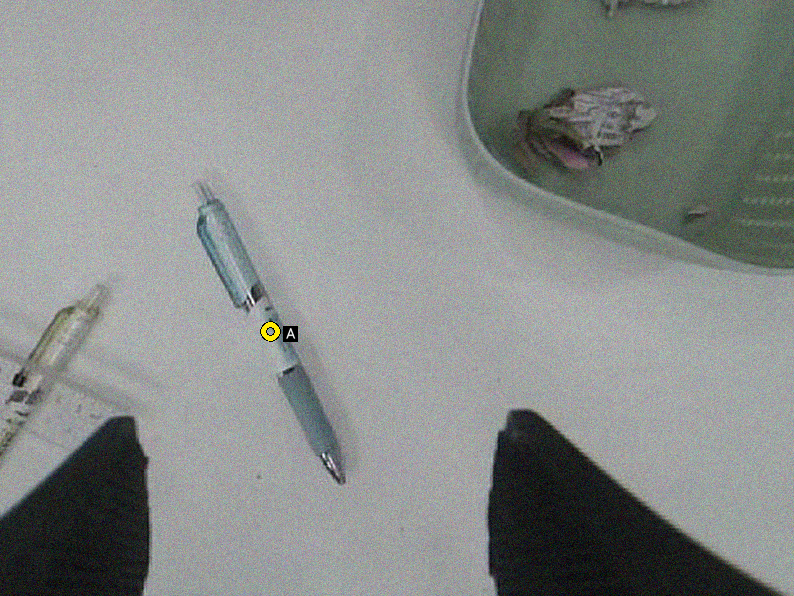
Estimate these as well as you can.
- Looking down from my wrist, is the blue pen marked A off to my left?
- Yes.
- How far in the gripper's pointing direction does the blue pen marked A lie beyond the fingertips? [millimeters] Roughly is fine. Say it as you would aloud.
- Two hundred twenty millimetres.
